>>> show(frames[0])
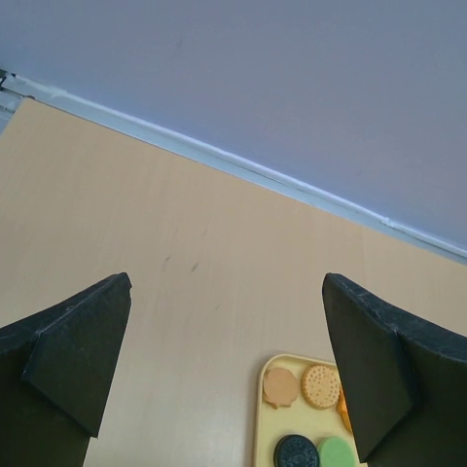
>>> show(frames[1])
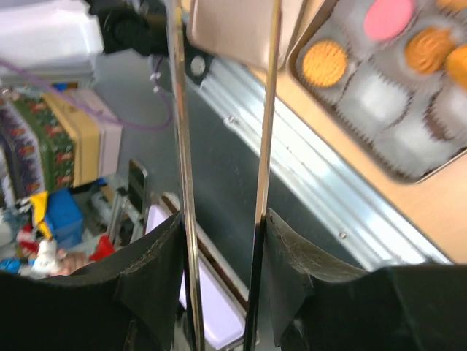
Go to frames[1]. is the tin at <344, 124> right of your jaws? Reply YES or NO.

YES

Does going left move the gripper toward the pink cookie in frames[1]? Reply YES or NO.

NO

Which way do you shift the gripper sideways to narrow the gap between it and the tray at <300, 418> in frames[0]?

right

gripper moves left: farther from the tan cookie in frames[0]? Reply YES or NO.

YES

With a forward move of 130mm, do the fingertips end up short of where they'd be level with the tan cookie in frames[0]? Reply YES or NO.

NO

